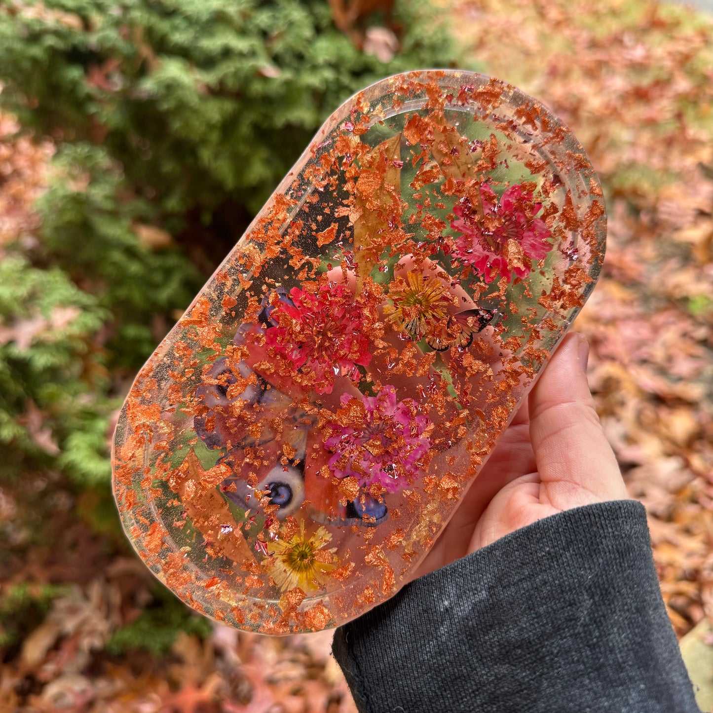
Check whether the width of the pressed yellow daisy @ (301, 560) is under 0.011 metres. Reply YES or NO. NO.
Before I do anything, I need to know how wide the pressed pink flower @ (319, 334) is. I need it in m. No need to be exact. 0.04
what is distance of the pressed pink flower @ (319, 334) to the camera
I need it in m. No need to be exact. 0.25
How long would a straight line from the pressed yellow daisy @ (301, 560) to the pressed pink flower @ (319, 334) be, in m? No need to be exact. 0.08
